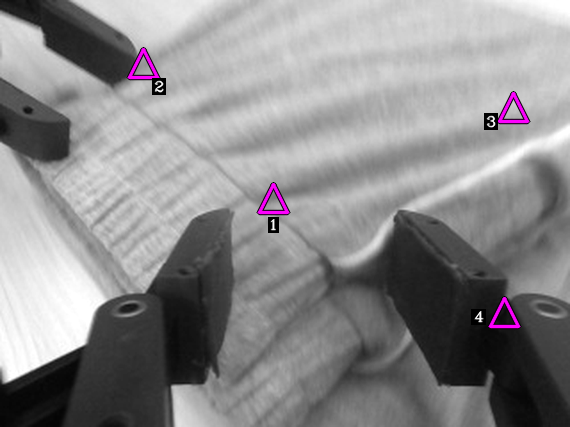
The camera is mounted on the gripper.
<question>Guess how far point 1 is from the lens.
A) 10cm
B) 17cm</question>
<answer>B</answer>
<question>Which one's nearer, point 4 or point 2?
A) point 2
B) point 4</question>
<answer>B</answer>
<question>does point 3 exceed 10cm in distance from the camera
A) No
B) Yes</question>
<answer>B</answer>
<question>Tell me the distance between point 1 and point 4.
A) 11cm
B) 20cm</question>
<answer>A</answer>
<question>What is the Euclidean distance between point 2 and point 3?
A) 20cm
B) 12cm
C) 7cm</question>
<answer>A</answer>
